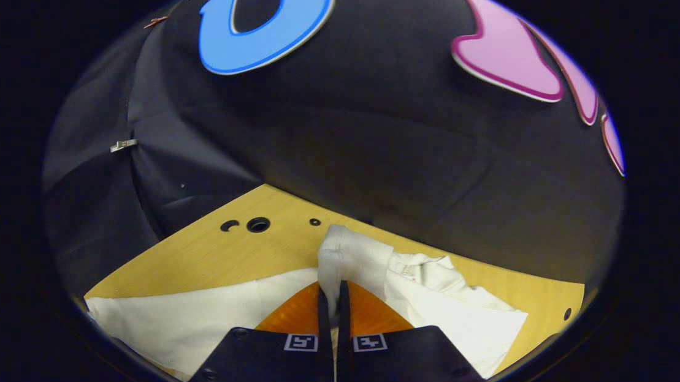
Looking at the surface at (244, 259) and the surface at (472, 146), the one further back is the surface at (244, 259).
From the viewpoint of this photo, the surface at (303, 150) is 30.8 cm away.
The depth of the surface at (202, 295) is 21.2 cm.
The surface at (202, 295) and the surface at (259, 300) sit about 10.3 cm from each other.
